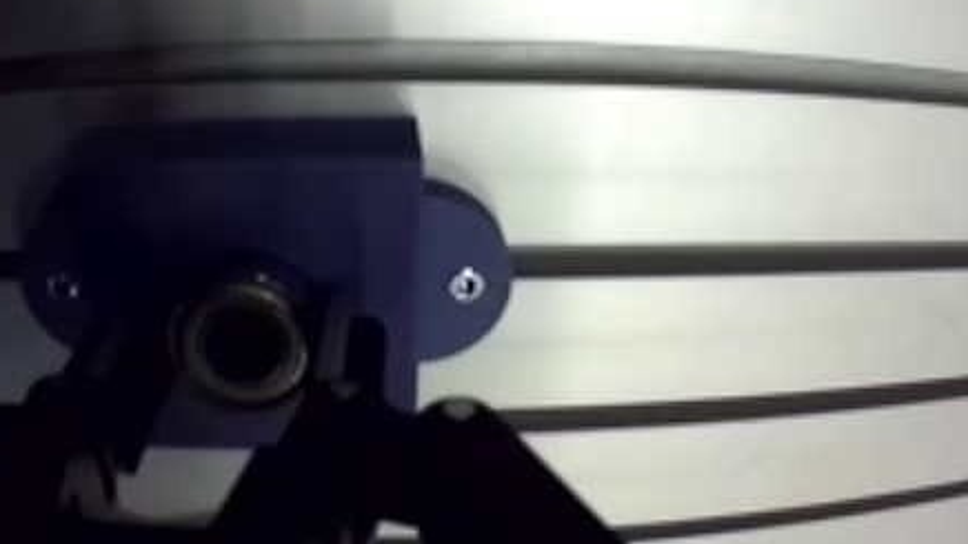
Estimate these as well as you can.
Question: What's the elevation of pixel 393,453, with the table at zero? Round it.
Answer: Relative to the table, the height of pixel 393,453 is 8 cm.

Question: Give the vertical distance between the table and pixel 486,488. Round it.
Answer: Measured up from the table, pixel 486,488 is at 10 cm.

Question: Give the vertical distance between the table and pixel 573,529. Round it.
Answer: Relative to the table, the height of pixel 573,529 is 11 cm.

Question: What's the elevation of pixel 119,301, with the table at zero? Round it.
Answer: Measured up from the table, pixel 119,301 is at 2 cm.

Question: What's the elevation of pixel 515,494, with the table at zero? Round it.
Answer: Pixel 515,494 is 10 cm above the table.

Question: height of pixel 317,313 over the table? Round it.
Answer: Measured up from the table, pixel 317,313 is at 3 cm.

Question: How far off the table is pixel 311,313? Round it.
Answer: Relative to the table, the height of pixel 311,313 is 3 cm.

